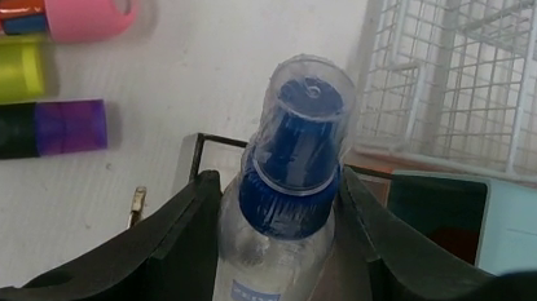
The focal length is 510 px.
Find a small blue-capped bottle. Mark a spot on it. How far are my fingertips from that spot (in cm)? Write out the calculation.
Where the fingertips would meet: pixel (278, 183), depth: about 14.9 cm
Small blue-capped bottle: pixel (274, 216), depth: about 12.5 cm
Forward = object depth - fingertip depth = 12.5 - 14.9 = -2.4 cm
Right of the fingertips: about 0.0 cm
Down from the fingertips: about 0.5 cm
Straight-line distance = sqrt(forward^2 + right^2 + down^2) = sqrt((-2.4)^2 + 0.0^2 + 0.5^2) = 2.5 cm
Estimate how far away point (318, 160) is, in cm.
11.6
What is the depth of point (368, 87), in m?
0.314
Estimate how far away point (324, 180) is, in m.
0.122
